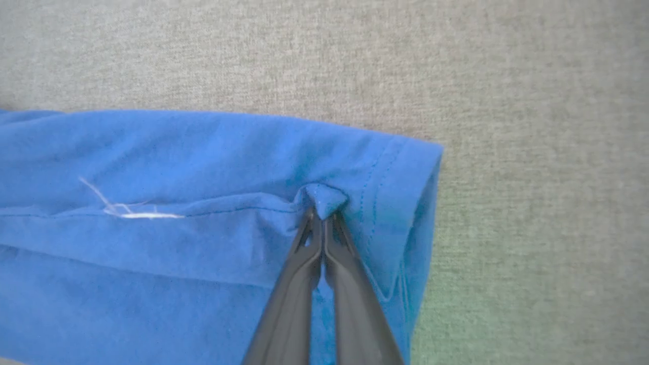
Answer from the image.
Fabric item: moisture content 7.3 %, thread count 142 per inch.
i need the depth for the blue cloth at pixel (178, 192)
Report lengths in centimetres. Format: JSON
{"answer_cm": 10.4}
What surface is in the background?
A grey-beige, woven-looking fabric surface
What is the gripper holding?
The gripper is pinching a fold of blue fabric.
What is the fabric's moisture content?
The fabric's moisture content is 7.3 %.
From the camera, how far is the spot at (313, 77)? Report lengths in centimetres. Format: JSON
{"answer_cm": 10.5}
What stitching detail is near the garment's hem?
Lines of stitching along the edge
Distance from the blue cloth at pixel (178, 192) to the spot at (438, 250)? Report lengths in centimetres. Format: JSON
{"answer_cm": 10.7}
